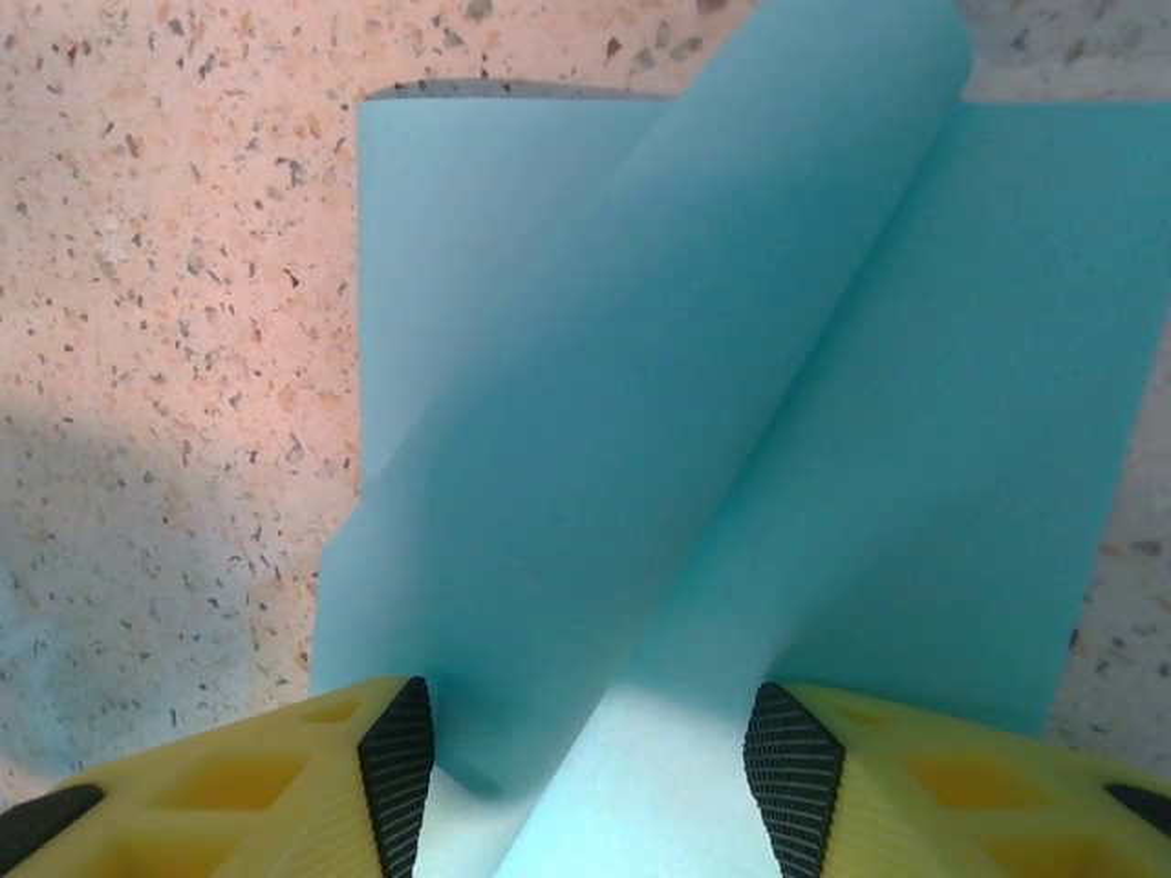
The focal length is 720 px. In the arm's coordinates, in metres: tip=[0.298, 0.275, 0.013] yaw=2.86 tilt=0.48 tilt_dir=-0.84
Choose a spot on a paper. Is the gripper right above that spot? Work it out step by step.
Paper: at (579, 375)
Spot straight below the gripper: (617, 687)
Offset right in the picture ≈ -0.004 m
Offset up in the picture ≈ 0.044 m
Picture right, in the arm's axes = (cos(yaw), sin(yaw)) = (cos(2.86), sin(2.86)) = (-0.961, 0.278)
Picture up, in the arm's axes = (-sin(yaw), cos(yaw)) = (-0.278, -0.961)
Move = offset right * picture right + offset up * picture up = -0.004 * (-0.961, 0.278) + 0.044 * (-0.278, -0.961) = (-0.008, -0.043) m
Target = tip + move = (0.298, 0.275) + (-0.008, -0.043) = (0.290, 0.232) m
Length of the move = sqrt((-0.008)^2 + (-0.043)^2) = 0.044 m
Lined up (within 0.02 m)? 0.044 >= 0.02, so no
